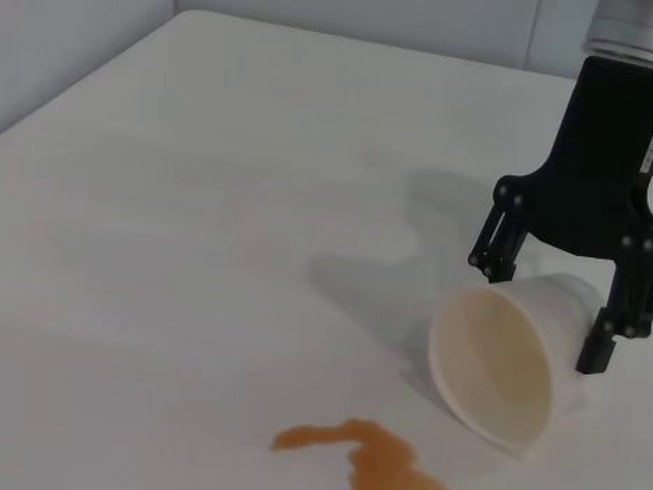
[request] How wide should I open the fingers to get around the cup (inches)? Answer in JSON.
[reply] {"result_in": 3.0}
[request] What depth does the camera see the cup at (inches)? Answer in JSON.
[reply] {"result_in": 16.8}
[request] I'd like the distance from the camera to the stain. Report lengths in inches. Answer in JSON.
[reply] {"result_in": 15.7}
